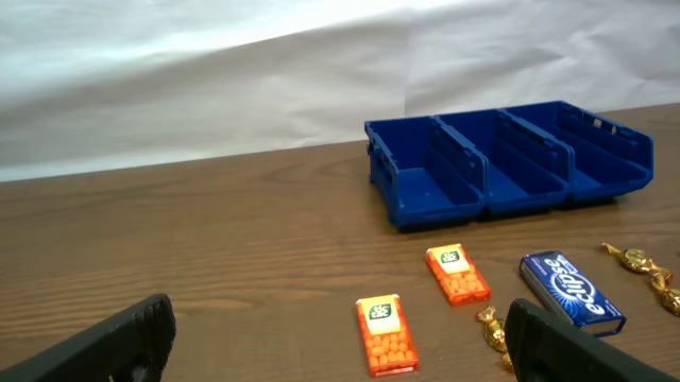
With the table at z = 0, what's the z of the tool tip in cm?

17.2 cm

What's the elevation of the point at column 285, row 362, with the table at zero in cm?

0.0 cm

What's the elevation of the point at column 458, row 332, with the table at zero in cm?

0.0 cm

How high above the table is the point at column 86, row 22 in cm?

23.0 cm

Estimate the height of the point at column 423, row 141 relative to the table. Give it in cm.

4.6 cm

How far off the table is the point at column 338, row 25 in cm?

19.6 cm

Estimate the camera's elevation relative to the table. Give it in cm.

25.2 cm

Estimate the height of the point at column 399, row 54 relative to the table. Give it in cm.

14.5 cm

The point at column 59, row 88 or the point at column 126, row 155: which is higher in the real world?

the point at column 59, row 88

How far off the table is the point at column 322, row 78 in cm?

11.9 cm

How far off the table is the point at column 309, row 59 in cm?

15.0 cm

